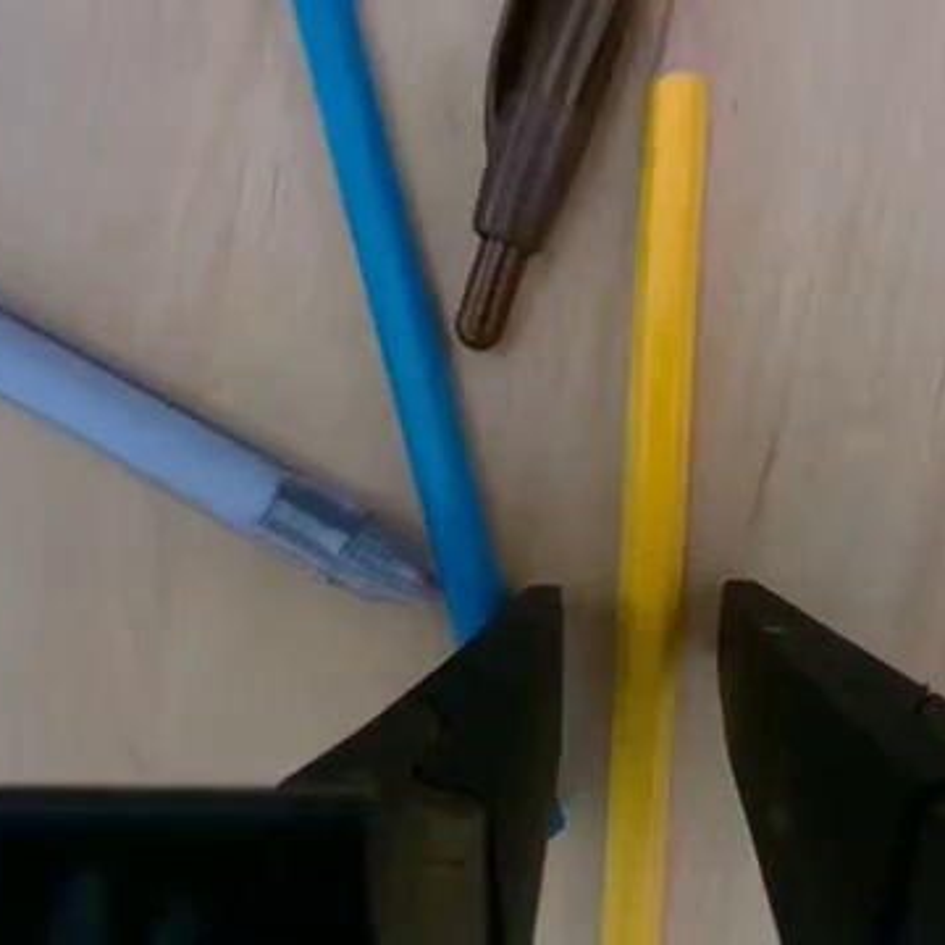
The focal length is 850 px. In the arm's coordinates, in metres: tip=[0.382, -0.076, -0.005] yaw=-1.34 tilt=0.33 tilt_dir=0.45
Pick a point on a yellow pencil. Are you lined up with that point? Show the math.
Yellow pencil: at (660, 342)
Spot straight below the gripper: (635, 629)
Error right in the image ≈ 0.002 m
Error up in the image ≈ 0.036 m
Image right, in the arm's axes = (cos(yaw), sin(yaw)) = (cos(-1.34), sin(-1.34)) = (0.229, -0.973)
Image up, in the arm's axes = (-sin(yaw), cos(yaw)) = (0.973, 0.229)
Move = error right * image right + error up * image up = 0.002 * (0.229, -0.973) + 0.036 * (0.973, 0.229) = (0.035, 0.006) m
Target = tip + move = (0.382, -0.076) + (0.035, 0.006) = (0.417, -0.070) m
Length of the move = sqrt(0.035^2 + 0.006^2) = 0.036 m
Lined up (within 0.02 m)? 0.036 >= 0.02, so no
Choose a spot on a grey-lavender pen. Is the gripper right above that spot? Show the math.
Grey-lavender pen: at (22, 381)
Spot straight below the gripper: (635, 629)
Error right in the image ≈ -0.077 m
Error up in the image ≈ 0.031 m
Image right, in the arm's axes = (cos(yaw), sin(yaw)) = (cos(-1.34), sin(-1.34)) = (0.229, -0.973)
Image up, in the arm's axes = (-sin(yaw), cos(yaw)) = (0.973, 0.229)
Move = error right * image right + error up * image up = -0.077 * (0.229, -0.973) + 0.031 * (0.973, 0.229) = (0.013, 0.082) m
Target = tip + move = (0.382, -0.076) + (0.013, 0.082) = (0.395, 0.006) m
Length of the move = sqrt(0.013^2 + 0.082^2) = 0.083 m
Lined up (within 0.02 m)? 0.083 >= 0.02, so no
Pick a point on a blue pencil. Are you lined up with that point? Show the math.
Blue pencil: at (387, 290)
Spot straight below the gripper: (635, 629)
Error right in the image ≈ -0.030 m
Error up in the image ≈ 0.042 m
Image right, in the arm's axes = (cos(yaw), sin(yaw)) = (cos(-1.34), sin(-1.34)) = (0.229, -0.973)
Image up, in the arm's axes = (-sin(yaw), cos(yaw)) = (0.973, 0.229)
Move = error right * image right + error up * image up = -0.030 * (0.229, -0.973) + 0.042 * (0.973, 0.229) = (0.034, 0.039) m
Target = tip + move = (0.382, -0.076) + (0.034, 0.039) = (0.416, -0.037) m
Length of the move = sqrt(0.034^2 + 0.039^2) = 0.052 m
Lined up (within 0.02 m)? 0.052 >= 0.02, so no
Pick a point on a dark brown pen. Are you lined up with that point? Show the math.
Dark brown pen: at (536, 132)
Spot straight below the gripper: (635, 629)
Error right in the image ≈ -0.012 m
Error up in the image ≈ 0.061 m
Image right, in the arm's axes = (cos(yaw), sin(yaw)) = (cos(-1.34), sin(-1.34)) = (0.229, -0.973)
Image up, in the arm's axes = (-sin(yaw), cos(yaw)) = (0.973, 0.229)
Move = error right * image right + error up * image up = -0.012 * (0.229, -0.973) + 0.061 * (0.973, 0.229) = (0.057, 0.026) m
Target = tip + move = (0.382, -0.076) + (0.057, 0.026) = (0.439, -0.050) m
Length of the move = sqrt(0.057^2 + 0.026^2) = 0.063 m
Lined up (within 0.02 m)? 0.063 >= 0.02, so no
